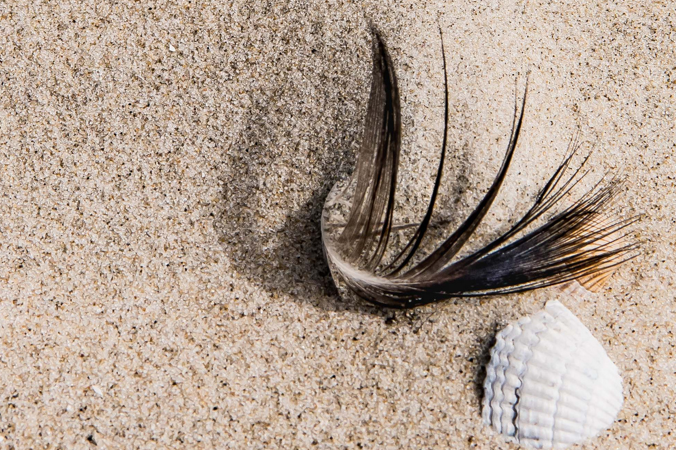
In this picture, how far from the camera is the feather near 442,267, in millimeters? Roughly is fine. Format: JSON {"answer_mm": 125}
What distance separates the white seashell from the camera, in millimeters? Roughly is fine. Format: JSON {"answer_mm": 129}
Give me the depth of the spot at 650,234. Give it in millimeters. Roughly is fine. Format: JSON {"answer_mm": 141}
How far does the spot at 216,407 lie from the point of view of this shot, in millimeters? Roughly is fine. Format: JSON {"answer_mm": 130}
Report the point-to-point distance between the feather near 442,267 and the white seashell near 549,380. Give it in millimeters. Roughly is fine. Format: JSON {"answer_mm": 31}
At what distance from the camera does the spot at 594,109 appear, in millimeters? Roughly is fine. Format: JSON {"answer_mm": 144}
